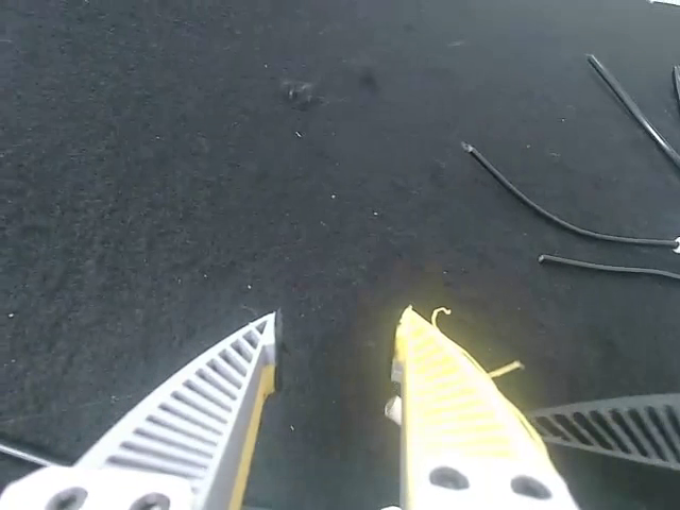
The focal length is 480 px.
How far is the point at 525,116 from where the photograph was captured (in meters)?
0.316

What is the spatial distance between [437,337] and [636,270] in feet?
0.706

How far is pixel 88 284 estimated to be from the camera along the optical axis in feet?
0.650

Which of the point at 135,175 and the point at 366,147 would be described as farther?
the point at 366,147

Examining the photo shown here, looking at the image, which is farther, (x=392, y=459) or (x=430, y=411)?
(x=392, y=459)

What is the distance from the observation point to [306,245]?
0.754ft

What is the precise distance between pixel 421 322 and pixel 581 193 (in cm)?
22.6

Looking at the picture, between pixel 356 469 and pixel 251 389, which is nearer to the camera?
pixel 251 389

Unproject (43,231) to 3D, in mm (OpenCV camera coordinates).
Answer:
(-121, -7, 206)

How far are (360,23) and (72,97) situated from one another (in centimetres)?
19.1

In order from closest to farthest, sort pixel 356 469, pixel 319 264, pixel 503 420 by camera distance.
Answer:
1. pixel 503 420
2. pixel 356 469
3. pixel 319 264

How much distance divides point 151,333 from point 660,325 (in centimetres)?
24.7

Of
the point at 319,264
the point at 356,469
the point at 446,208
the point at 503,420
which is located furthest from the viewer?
the point at 446,208

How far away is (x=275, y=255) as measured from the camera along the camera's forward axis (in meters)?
0.224

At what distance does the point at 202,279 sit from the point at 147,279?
0.074ft

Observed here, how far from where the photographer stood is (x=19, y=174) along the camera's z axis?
0.716ft

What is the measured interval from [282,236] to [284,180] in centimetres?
3.4

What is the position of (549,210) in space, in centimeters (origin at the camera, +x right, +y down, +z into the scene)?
(12.7, -2.1, 27.7)

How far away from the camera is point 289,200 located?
0.242 meters

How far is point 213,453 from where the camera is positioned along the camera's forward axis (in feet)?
0.261

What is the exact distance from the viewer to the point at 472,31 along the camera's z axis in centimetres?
35.6

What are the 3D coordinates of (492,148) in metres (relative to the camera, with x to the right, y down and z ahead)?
(0.100, -0.061, 0.294)

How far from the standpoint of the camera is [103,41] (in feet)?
0.903
